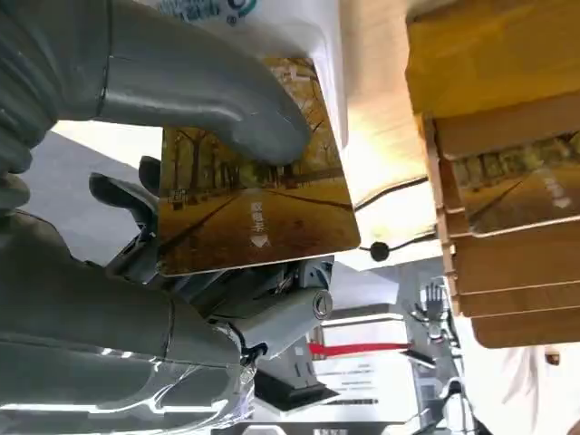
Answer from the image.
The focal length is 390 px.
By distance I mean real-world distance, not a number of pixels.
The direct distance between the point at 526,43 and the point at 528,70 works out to 0.013 m.
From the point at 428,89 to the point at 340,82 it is 0.038 m.
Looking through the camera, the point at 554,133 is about 0.139 m away.
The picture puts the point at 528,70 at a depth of 0.147 m.
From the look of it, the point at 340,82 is 0.174 m from the camera.
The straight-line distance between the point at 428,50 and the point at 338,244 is 0.099 m.
